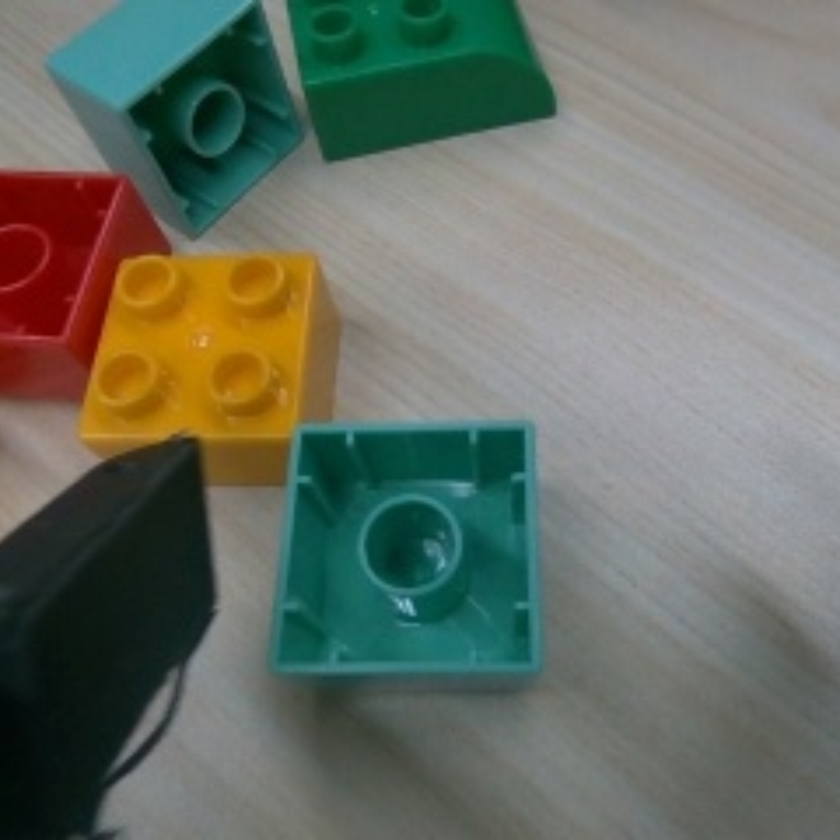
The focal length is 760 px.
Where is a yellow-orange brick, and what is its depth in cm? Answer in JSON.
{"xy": [208, 358], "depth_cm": 11.1}
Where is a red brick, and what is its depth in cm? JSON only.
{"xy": [15, 299], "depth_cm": 11.5}
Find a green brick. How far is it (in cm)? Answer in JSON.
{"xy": [418, 68], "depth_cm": 13.6}
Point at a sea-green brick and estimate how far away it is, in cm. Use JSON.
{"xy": [411, 554], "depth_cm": 11.2}
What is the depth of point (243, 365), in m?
0.109
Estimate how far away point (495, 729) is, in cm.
10.5
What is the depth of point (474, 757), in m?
0.104
